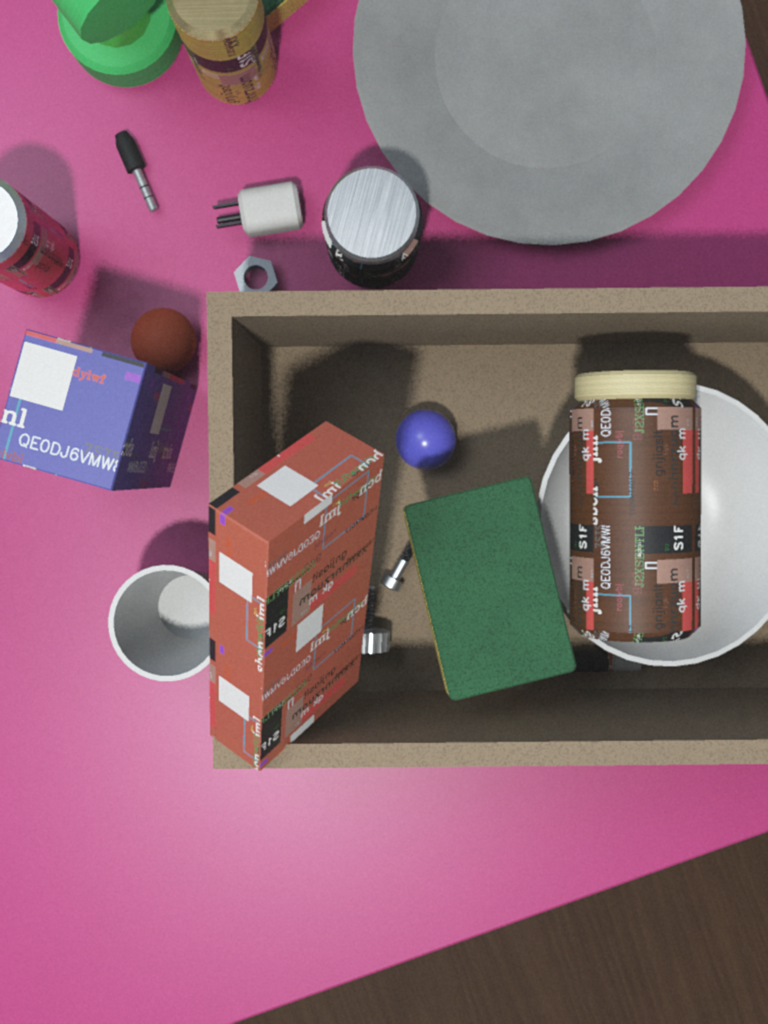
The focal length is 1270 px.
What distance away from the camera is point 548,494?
76.9cm

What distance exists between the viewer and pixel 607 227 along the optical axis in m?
0.834

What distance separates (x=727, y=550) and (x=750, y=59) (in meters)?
0.332

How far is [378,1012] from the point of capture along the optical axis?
170.2 cm

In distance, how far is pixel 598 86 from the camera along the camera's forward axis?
0.849 meters

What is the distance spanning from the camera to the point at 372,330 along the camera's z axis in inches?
30.01

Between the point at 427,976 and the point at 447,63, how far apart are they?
1.255m

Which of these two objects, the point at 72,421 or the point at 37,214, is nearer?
the point at 72,421

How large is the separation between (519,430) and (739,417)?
149mm

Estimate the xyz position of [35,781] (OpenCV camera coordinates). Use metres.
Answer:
(-0.238, 0.184, 0.866)

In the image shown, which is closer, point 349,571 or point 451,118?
point 349,571

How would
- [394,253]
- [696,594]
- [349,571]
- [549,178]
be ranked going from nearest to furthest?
[349,571] < [696,594] < [394,253] < [549,178]

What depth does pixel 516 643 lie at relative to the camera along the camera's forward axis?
0.722 meters

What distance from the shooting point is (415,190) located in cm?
83.2

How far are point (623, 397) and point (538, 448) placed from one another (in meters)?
0.173

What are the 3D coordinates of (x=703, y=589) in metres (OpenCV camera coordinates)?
(0.204, 0.049, 0.810)

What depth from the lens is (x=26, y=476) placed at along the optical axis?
0.860 m

